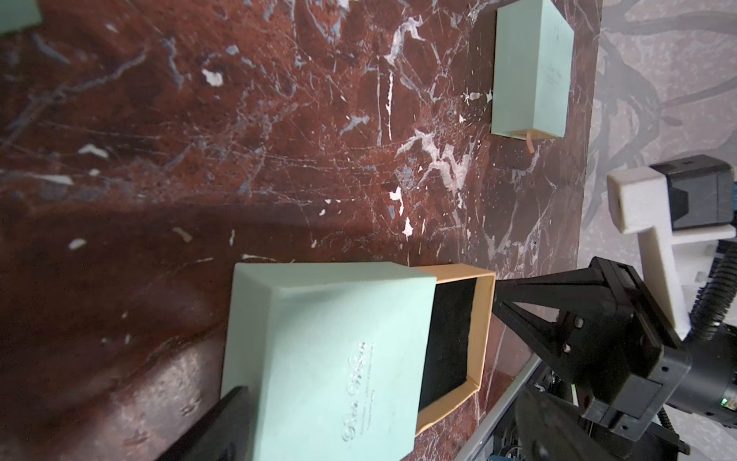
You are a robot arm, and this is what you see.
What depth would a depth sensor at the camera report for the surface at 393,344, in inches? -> 5.4 inches.
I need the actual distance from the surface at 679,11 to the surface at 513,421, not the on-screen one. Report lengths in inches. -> 25.5 inches.
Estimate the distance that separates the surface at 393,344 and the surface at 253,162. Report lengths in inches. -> 3.8 inches.
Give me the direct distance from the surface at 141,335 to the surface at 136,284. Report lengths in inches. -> 0.6 inches.
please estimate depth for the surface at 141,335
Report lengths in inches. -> 4.0 inches.
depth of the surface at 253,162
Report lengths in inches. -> 4.8 inches.
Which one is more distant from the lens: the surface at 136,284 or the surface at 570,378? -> The surface at 570,378.
